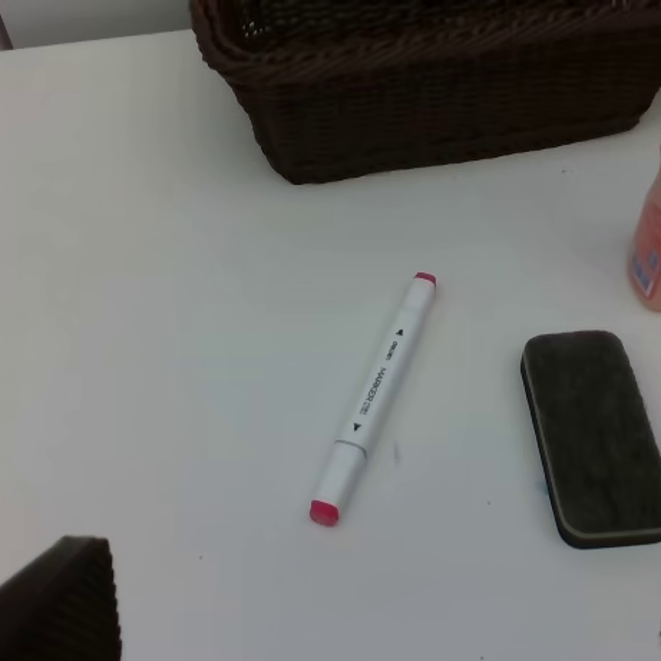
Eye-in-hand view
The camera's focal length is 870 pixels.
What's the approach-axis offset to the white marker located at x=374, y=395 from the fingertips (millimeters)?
303 mm.
